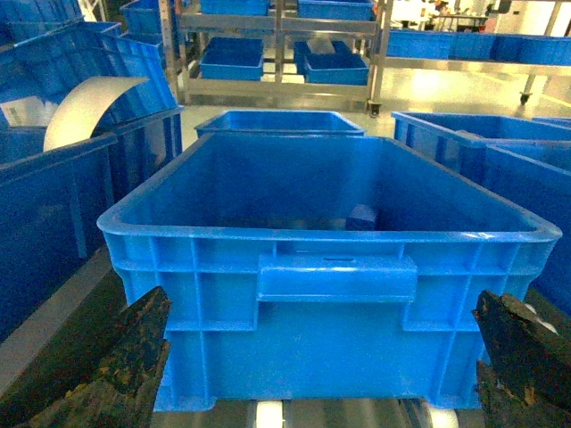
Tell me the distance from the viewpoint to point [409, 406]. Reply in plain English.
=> The distance between the lens and point [409, 406] is 308mm.
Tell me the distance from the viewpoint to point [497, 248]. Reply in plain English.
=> The distance between the lens and point [497, 248] is 240mm.
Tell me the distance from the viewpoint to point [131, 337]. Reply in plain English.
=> The distance between the lens and point [131, 337] is 79mm.
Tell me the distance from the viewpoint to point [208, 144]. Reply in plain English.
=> The distance between the lens and point [208, 144] is 566mm.
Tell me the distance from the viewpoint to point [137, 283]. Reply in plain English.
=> The distance between the lens and point [137, 283] is 244mm.
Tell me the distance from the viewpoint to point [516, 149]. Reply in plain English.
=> The distance between the lens and point [516, 149] is 596mm.
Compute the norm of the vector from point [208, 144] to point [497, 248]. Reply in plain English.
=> A straight line from point [208, 144] to point [497, 248] would be 446mm long.
